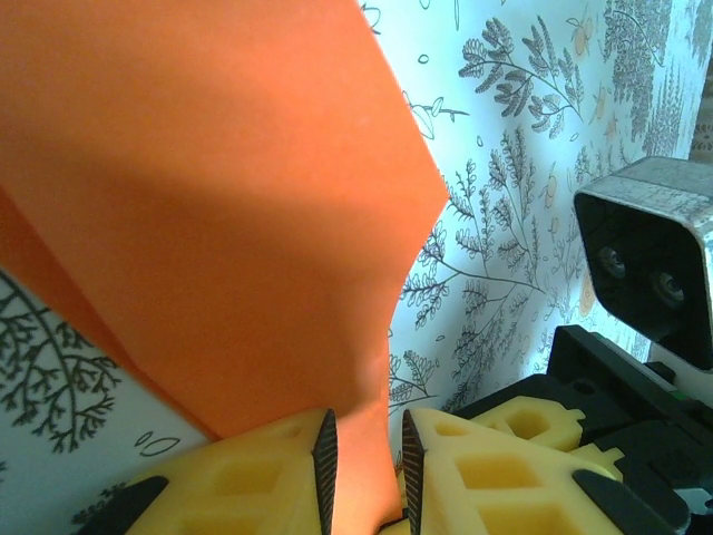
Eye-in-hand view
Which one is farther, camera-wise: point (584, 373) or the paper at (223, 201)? Point (584, 373)
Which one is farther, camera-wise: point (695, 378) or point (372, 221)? Point (695, 378)
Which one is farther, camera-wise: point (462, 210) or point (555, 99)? Point (555, 99)
